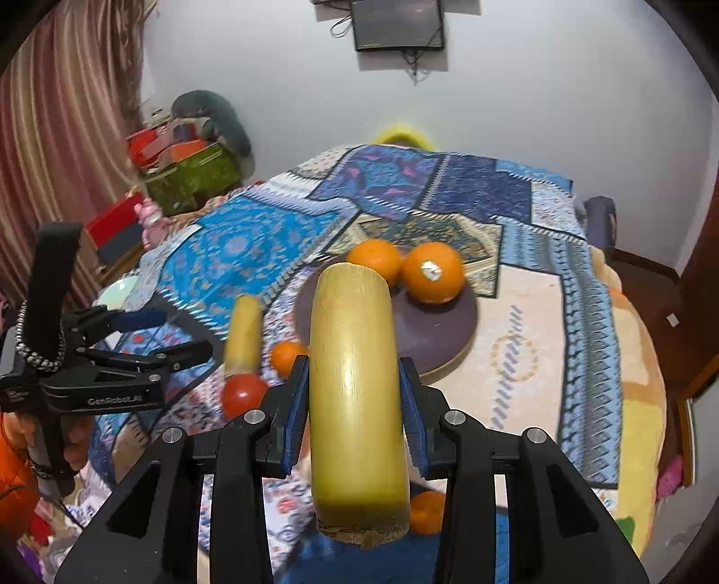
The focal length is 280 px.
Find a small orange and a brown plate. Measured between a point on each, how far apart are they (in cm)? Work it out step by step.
Small orange: at (432, 272), depth ≈ 25.7 cm
Brown plate: at (435, 335), depth ≈ 26.0 cm
Offset across the image ≈ 6.1 cm
Depth offset = 26.0 - 25.7 = 0.3 cm
Straight-line distance = sqrt(offset across the image^2 + depth offset^2) = sqrt(6.1^2 + 0.3^2) = 6.1 cm
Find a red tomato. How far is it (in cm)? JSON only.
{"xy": [243, 392], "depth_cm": 20.0}
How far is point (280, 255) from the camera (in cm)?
39.2
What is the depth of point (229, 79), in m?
1.102
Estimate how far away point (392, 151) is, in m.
0.589
